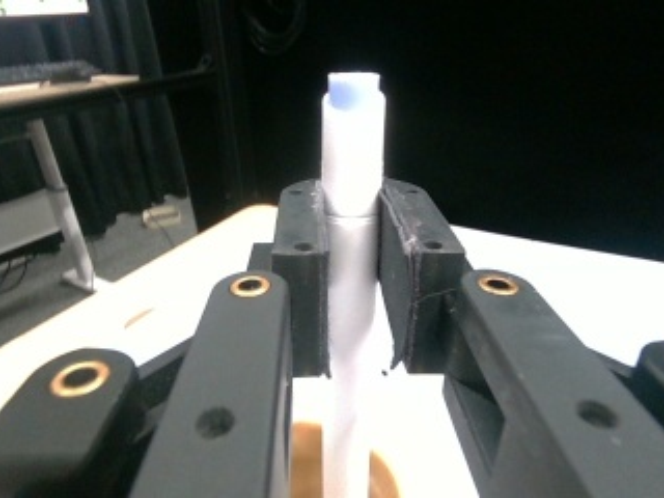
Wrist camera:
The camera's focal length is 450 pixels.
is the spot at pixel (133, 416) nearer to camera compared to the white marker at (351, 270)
yes
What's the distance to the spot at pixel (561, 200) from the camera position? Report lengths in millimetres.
844 millimetres
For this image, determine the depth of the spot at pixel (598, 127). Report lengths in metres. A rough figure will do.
0.77 metres
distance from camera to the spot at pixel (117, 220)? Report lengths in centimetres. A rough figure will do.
210 centimetres
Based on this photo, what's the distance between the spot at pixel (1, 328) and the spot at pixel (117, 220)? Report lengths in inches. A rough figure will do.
32 inches
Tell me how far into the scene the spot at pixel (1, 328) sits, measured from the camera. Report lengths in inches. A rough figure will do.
55 inches
